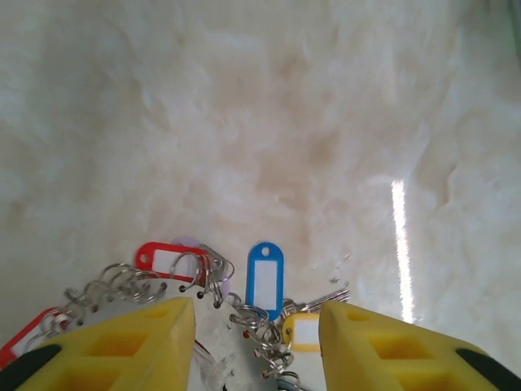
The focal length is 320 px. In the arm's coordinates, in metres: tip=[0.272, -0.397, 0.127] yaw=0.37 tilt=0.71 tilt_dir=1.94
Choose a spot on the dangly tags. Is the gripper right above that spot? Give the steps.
Dangly tags: pixel (264, 280)
Where the gripper would land: (257, 297)
Error right in the image ≈ 0.005 m
Error up in the image ≈ 0.011 m
Image right, in the arm's axes = (cos(yaw), sin(yaw)) = (cos(0.37), sin(0.37)) = (0.932, 0.362)
Image up, in the arm's axes = (-sin(yaw), cos(yaw)) = (-0.362, 0.932)
Move = error right × image right + error up × image up = 0.005 × (0.932, 0.362) + 0.011 × (-0.362, 0.932) = (0.001, 0.012) m
Goal = tip + move = (0.272, -0.397) + (0.001, 0.012) = (0.273, -0.385) m
Length of the move = √(0.001² + 0.012²) = 0.012 m
Lined up (within 0.02 m)? 0.012 < 0.02, so yes
